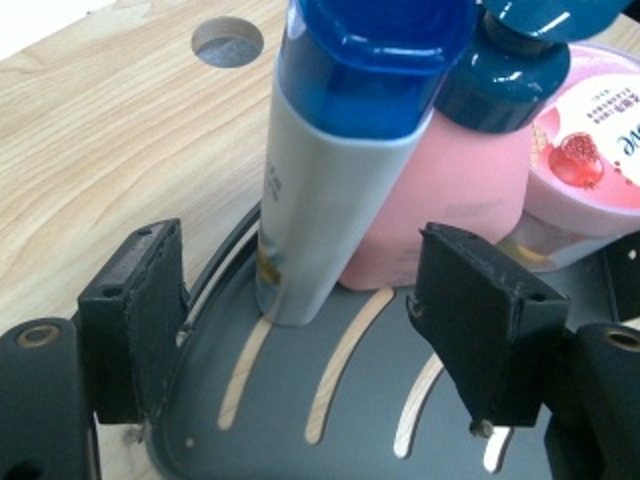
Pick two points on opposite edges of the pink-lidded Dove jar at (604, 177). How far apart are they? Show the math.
Real span ≈ 9.6 cm
Endpoints: (582, 257), (637, 61)
Span in the image = √((637 - 582)² + (257 - 61)²) = 204 px
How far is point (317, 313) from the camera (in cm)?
21.0
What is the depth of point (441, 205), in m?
0.151
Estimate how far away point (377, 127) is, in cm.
9.3
